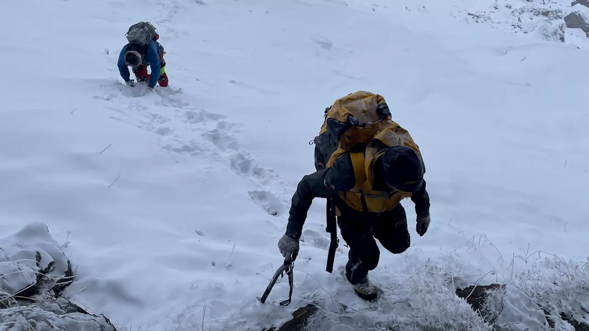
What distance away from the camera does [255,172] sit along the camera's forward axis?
16.8 feet

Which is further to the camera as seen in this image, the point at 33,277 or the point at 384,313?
the point at 384,313

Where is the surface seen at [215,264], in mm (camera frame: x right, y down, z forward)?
(-665, 831, 3291)

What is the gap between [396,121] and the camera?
7.39m

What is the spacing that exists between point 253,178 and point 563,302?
3.42m

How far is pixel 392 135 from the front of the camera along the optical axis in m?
2.24

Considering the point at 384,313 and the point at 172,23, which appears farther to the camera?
the point at 172,23

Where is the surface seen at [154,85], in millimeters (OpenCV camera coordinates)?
(-2301, -1323, 6438)

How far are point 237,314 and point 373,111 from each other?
172 centimetres

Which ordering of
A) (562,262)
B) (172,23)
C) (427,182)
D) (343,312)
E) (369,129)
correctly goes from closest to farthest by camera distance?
(369,129), (343,312), (562,262), (427,182), (172,23)

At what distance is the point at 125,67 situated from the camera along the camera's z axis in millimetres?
6281

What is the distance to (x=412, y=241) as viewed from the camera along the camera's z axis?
162 inches

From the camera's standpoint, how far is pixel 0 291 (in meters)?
2.22

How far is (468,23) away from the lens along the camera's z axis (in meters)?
14.7

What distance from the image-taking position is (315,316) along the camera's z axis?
2891 mm

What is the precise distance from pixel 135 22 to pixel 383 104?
9634 mm

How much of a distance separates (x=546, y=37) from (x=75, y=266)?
16.3 m

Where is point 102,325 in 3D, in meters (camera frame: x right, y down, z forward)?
(-1.12, 0.94, 2.29)

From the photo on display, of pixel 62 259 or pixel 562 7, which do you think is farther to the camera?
pixel 562 7

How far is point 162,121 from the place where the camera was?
221 inches

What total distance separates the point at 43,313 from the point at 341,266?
2.18 m

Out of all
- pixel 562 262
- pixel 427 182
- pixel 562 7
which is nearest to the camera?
pixel 562 262

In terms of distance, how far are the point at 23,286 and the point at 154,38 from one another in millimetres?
5077
